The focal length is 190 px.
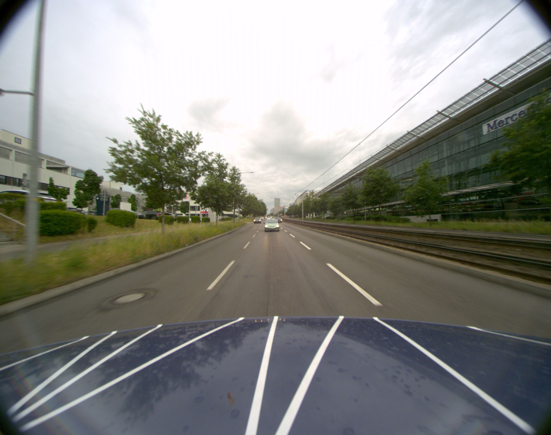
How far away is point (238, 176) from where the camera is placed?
36.9 metres

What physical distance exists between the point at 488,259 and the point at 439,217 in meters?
43.3

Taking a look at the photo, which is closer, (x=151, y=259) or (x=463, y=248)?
(x=151, y=259)

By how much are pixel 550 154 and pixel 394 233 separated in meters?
12.3

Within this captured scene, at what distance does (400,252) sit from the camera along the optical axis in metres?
8.97

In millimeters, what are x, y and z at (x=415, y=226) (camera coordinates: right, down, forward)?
(21124, 995, 29529)

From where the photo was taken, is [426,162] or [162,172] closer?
[162,172]

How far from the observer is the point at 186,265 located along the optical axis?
7362 mm

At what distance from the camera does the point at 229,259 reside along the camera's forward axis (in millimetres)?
8115

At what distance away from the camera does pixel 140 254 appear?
7631mm

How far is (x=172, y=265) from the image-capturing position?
24.1 ft

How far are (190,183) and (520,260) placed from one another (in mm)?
14499

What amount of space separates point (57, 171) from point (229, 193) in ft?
146

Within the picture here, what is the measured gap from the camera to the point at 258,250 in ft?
32.7

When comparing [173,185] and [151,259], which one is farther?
[173,185]

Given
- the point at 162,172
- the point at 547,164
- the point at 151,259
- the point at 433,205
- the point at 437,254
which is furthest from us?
the point at 433,205

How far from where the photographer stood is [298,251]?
31.0 ft

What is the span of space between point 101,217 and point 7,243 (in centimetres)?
947

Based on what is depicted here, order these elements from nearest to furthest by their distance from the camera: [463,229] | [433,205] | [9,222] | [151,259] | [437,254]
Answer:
[151,259] < [437,254] < [9,222] < [463,229] < [433,205]

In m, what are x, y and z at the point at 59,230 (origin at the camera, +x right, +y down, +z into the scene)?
(-12.16, 0.59, 10.86)

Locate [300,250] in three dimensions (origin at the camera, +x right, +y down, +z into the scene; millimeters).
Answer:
(1192, 1563, 9755)

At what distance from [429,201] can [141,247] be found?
34.2 m

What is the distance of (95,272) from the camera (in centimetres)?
563
